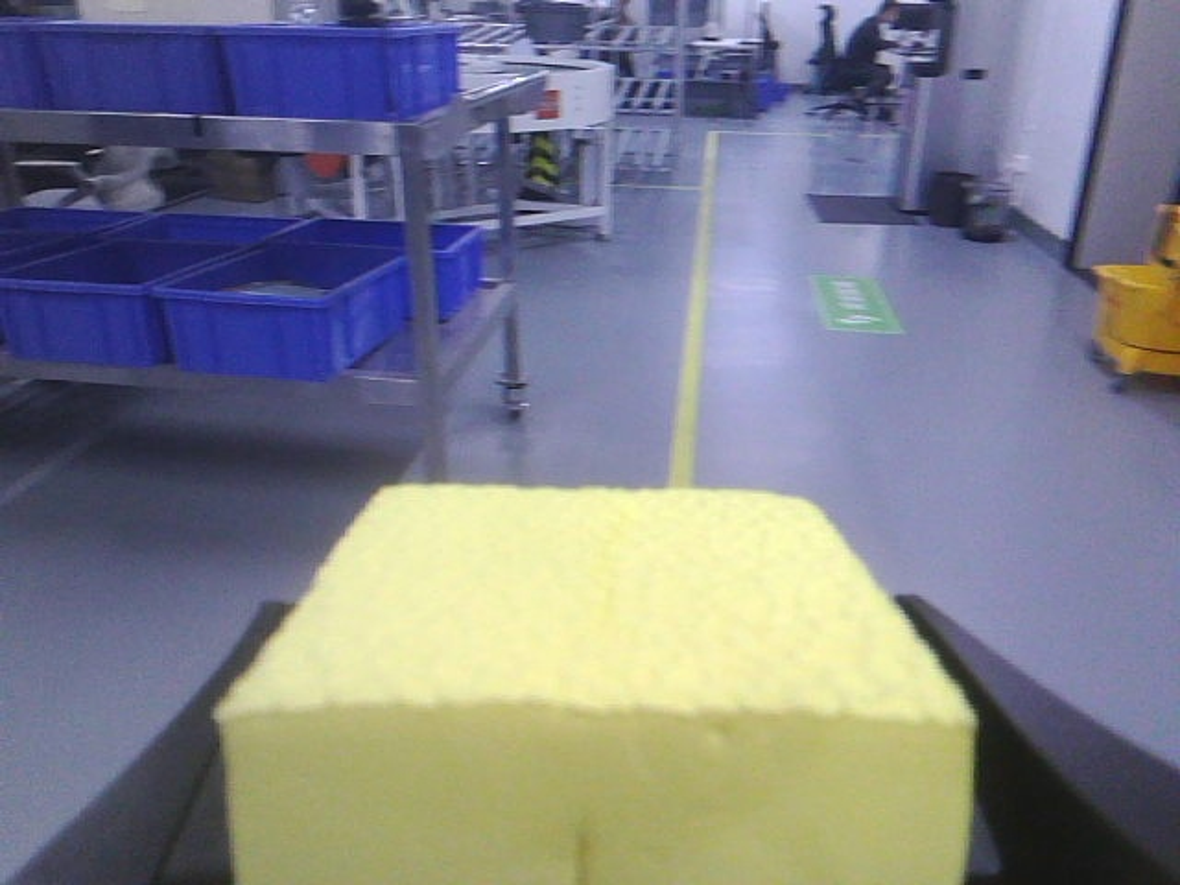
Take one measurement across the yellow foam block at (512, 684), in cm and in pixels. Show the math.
True span ≈ 5.9 cm
Edge pixels: (235, 684), (955, 684)
Span in the image = 955 - 235 = 720 px
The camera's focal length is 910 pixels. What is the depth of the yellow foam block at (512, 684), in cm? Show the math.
Depth = focal length · true span / span in the image = 910 · 5.9 / 720 = 7.5 cm
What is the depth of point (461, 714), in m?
0.07
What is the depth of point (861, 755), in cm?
7.2
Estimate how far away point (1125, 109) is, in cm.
361.1
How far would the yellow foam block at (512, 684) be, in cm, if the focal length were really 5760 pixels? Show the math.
Depth = focal length · true span / span in the image = 5760 · 5.9 / 720 = 47.2 cm
